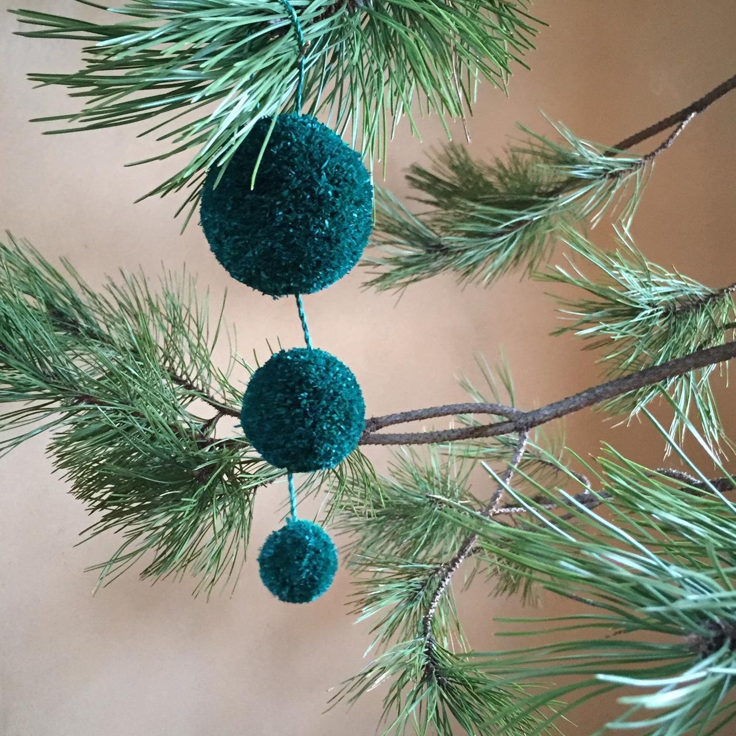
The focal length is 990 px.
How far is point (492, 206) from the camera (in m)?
0.533
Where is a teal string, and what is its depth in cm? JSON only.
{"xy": [304, 322], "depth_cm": 36.0}
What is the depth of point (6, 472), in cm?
65.0
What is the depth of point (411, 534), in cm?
54.0
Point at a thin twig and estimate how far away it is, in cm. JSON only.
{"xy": [466, 551], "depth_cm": 45.0}
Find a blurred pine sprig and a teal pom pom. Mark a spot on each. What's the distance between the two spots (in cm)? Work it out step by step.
Blurred pine sprig: at (498, 208), depth ≈ 53.3 cm
Teal pom pom: at (289, 208), depth ≈ 31.0 cm
Difference across the image ≈ 10.2 cm
Depth difference = 53.3 - 31.0 = 22.3 cm
Distance = √(difference across the image² + depth difference²) = √(10.2² + 22.3²) = 24.5 cm
